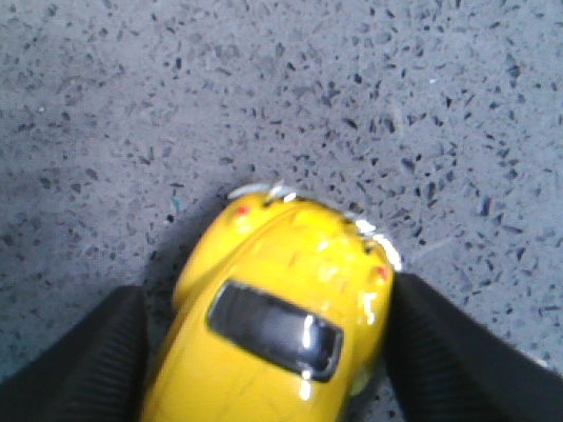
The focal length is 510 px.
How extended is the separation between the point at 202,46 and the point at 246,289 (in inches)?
2.43

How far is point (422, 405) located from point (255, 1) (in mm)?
95

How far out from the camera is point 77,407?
8.0 cm

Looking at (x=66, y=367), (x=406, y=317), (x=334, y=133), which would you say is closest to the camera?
(x=66, y=367)

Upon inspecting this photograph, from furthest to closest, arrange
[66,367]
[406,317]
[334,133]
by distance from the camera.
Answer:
[334,133] → [406,317] → [66,367]

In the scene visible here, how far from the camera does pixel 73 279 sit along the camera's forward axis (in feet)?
0.456

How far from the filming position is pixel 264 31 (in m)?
0.122

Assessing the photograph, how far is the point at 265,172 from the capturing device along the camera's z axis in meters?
0.128

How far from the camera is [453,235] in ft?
0.412

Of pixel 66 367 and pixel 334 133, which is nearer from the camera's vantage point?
pixel 66 367

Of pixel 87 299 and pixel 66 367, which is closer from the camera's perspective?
pixel 66 367

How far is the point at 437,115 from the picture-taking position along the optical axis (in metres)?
0.121

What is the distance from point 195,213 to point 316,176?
3.2 centimetres

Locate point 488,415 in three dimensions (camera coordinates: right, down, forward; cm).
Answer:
(2.9, 2.8, 7.5)

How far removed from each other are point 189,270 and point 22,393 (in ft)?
0.133

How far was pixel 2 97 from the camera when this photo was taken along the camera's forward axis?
0.133 metres

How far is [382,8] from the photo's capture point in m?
0.118

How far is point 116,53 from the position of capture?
0.127 m

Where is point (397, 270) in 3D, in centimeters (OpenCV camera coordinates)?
(2.6, 1.3, 11.6)

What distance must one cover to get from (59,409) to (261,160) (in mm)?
71

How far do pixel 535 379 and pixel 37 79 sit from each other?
12.7cm

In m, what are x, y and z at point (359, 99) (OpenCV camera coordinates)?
(0.019, -0.027, 0.122)

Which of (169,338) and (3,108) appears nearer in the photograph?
(169,338)
